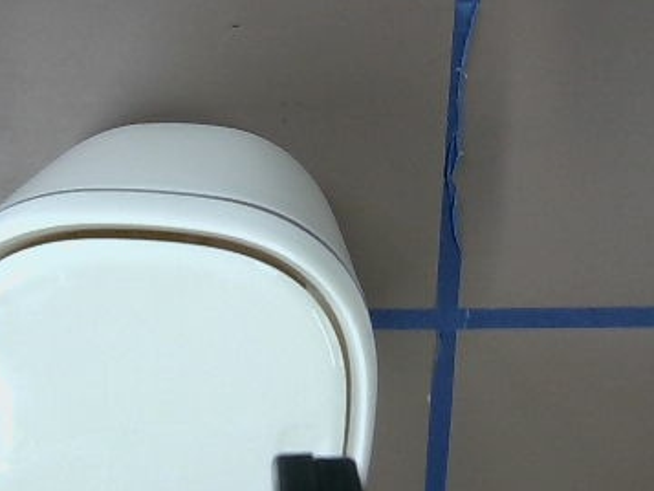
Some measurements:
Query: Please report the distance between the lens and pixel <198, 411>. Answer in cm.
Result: 24.0 cm.
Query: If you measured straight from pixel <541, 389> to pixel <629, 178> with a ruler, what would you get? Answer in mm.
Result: 104 mm.
